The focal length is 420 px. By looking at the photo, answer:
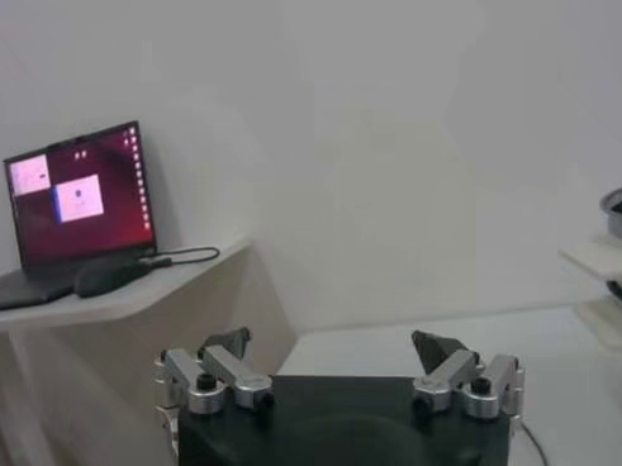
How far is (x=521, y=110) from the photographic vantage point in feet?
2.090

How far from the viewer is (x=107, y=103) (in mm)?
890

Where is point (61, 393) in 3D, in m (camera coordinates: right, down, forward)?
(-0.627, 0.402, 1.040)

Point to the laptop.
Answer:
(80, 203)

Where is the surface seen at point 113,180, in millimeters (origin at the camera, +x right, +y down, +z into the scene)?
(-411, -109, 872)

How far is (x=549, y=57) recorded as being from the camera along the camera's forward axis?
615 millimetres

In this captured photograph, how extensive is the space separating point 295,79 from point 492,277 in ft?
1.572

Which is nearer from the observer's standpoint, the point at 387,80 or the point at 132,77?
the point at 387,80

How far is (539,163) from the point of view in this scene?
639 mm

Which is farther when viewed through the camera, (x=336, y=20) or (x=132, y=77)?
(x=132, y=77)

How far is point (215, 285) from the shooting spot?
85.5cm

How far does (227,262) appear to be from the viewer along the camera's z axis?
83.9cm

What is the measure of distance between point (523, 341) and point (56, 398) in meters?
1.087

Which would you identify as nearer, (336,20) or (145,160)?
(336,20)

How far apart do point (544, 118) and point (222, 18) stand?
581mm

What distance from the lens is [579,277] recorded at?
0.643 m

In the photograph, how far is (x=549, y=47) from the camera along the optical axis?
61.3cm

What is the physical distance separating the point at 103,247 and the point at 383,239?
1.930 ft
